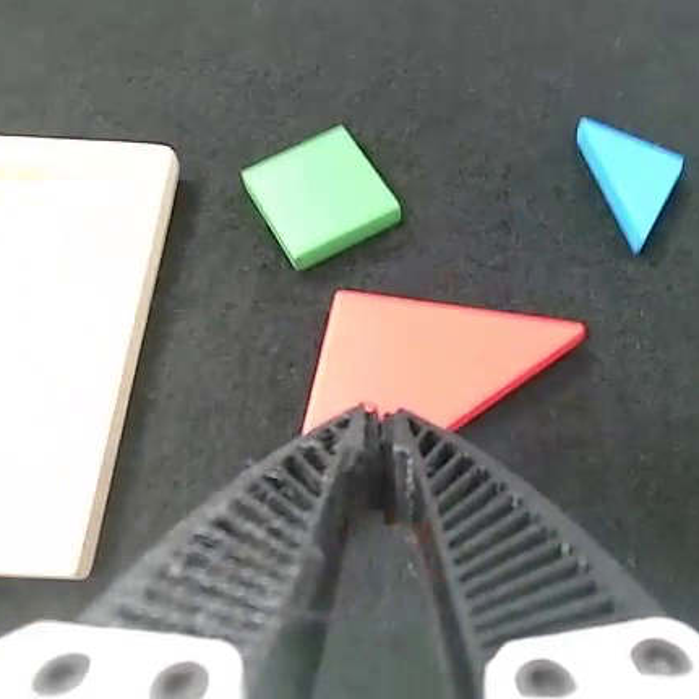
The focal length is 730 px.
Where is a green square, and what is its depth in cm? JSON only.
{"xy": [320, 195], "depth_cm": 21.0}
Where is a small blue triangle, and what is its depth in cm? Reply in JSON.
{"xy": [636, 172], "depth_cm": 21.3}
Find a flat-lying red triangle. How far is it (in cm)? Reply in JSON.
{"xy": [435, 359], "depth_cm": 19.4}
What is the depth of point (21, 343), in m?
0.20
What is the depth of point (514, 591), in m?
0.08
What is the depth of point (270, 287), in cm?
20.5
